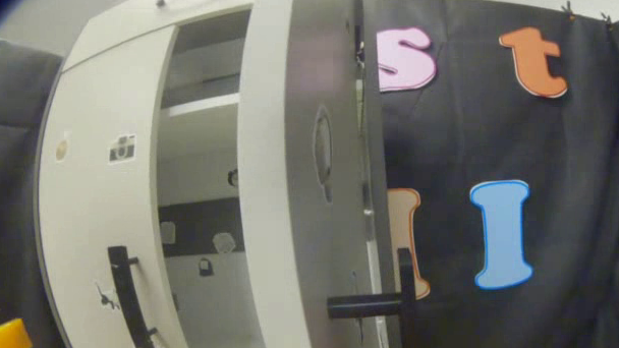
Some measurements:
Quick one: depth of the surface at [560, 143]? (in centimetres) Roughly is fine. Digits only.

66

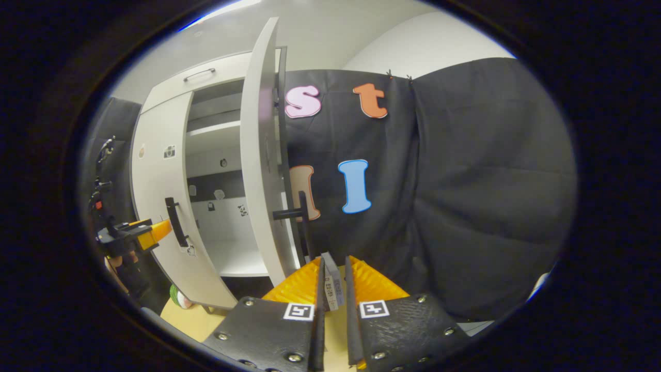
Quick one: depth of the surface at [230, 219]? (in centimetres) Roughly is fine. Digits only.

55

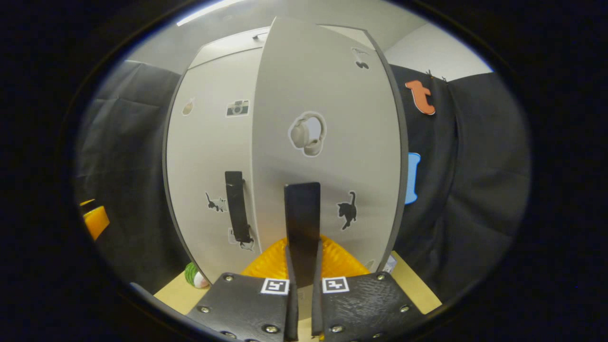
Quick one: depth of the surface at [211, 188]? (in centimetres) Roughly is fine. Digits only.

24

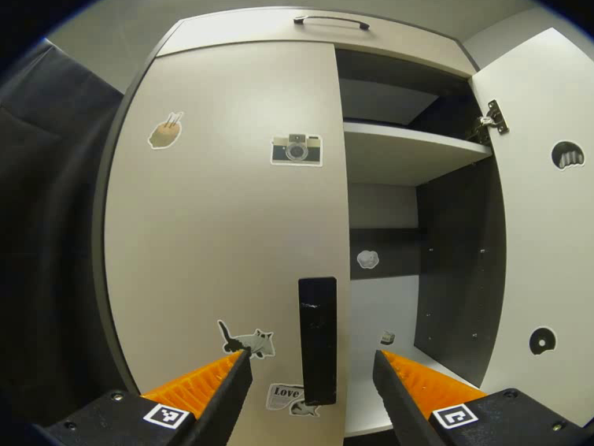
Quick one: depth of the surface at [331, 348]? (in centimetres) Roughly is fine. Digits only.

18

